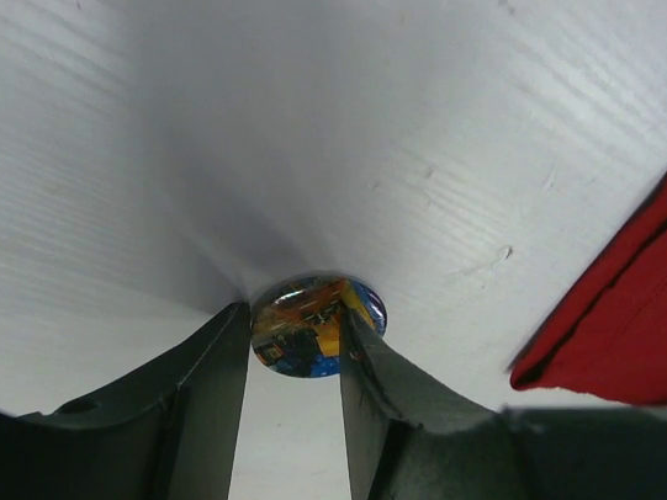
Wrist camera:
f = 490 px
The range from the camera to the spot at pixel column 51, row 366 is 15.0cm.
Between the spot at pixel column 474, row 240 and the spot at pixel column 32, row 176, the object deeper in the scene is the spot at pixel column 474, row 240.
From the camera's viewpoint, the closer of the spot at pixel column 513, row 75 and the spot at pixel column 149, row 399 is the spot at pixel column 149, row 399.
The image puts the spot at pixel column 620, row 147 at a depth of 13.1cm.
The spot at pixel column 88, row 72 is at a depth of 9.4cm.
